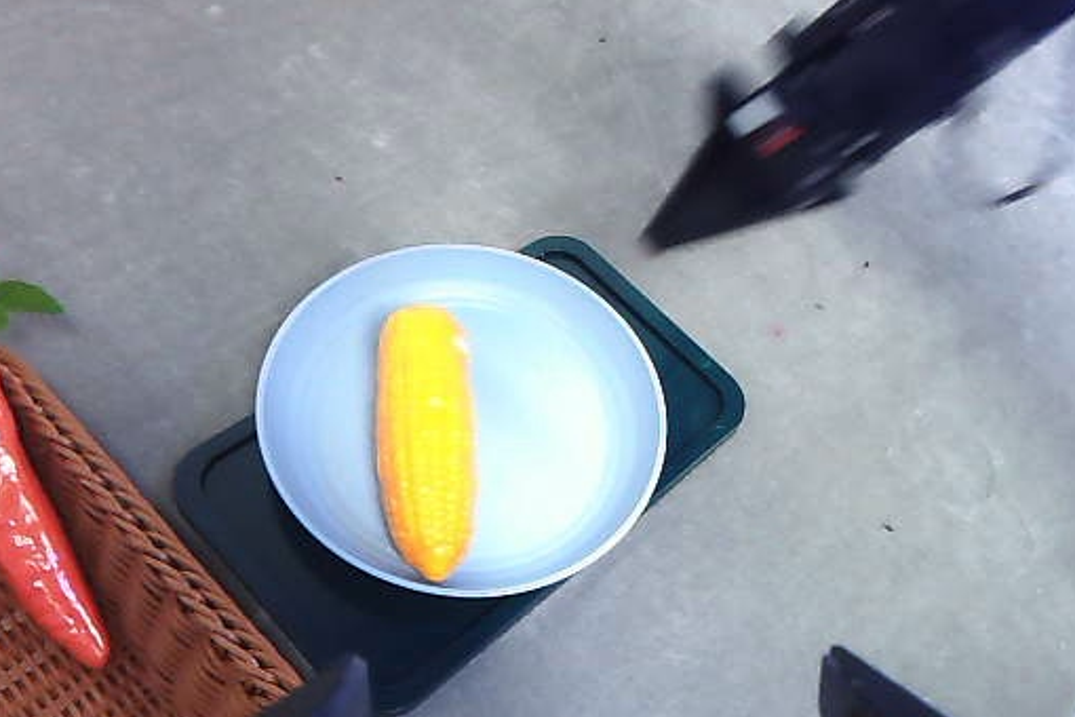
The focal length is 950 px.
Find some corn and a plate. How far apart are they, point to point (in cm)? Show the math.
Corn: pixel (424, 399), depth ≈ 45.4 cm
Plate: pixel (570, 410), depth ≈ 51.4 cm
Difference across the image ≈ 6.7 cm
Depth difference = 51.4 − 45.4 = 6.0 cm
Distance = √(difference across the image² + depth difference²) = √(6.7² + 6.0²) = 9.0 cm
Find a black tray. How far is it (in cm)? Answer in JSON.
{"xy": [331, 610], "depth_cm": 43.9}
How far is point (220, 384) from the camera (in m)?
0.491
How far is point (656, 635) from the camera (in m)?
0.465
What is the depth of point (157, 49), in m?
0.598
